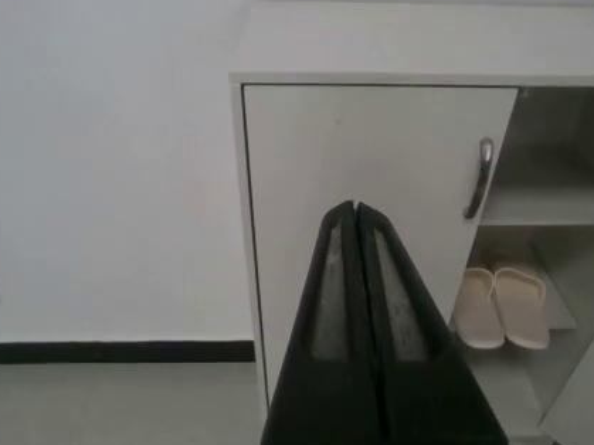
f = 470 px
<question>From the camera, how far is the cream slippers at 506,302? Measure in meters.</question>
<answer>Maybe 0.661 m.</answer>
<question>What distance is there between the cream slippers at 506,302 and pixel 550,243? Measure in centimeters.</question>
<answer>14.3 cm</answer>
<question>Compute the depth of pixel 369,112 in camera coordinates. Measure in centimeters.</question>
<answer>The camera is 36.9 cm from pixel 369,112.</answer>
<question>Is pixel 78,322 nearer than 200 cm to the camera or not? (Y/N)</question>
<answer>Y.</answer>
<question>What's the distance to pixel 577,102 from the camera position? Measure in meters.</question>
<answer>Its depth is about 0.639 m.</answer>
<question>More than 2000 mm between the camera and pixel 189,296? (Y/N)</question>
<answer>N.</answer>
